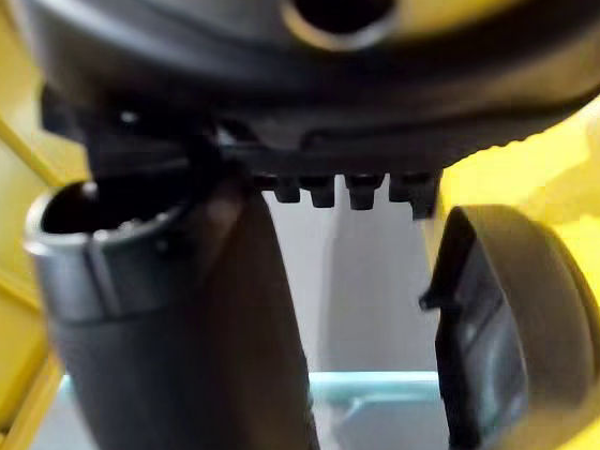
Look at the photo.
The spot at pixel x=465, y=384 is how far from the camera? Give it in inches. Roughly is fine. 4 in.
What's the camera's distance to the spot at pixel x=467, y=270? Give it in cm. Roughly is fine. 10 cm.
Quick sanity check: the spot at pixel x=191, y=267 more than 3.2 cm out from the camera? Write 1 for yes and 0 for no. 1
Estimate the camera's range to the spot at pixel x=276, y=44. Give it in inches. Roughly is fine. 2 in.
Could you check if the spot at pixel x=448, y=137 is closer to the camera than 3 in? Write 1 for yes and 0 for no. 1
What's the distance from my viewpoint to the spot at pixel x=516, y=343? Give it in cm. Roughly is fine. 8 cm.
